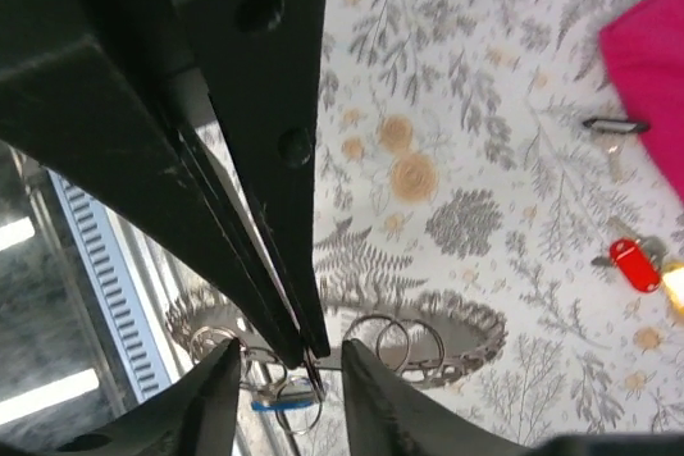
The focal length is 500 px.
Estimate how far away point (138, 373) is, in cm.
48.7
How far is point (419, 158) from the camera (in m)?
0.427
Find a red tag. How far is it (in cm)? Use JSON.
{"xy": [629, 258], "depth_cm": 40.6}
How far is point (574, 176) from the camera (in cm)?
41.1
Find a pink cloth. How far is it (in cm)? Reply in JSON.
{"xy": [650, 46], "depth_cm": 37.1}
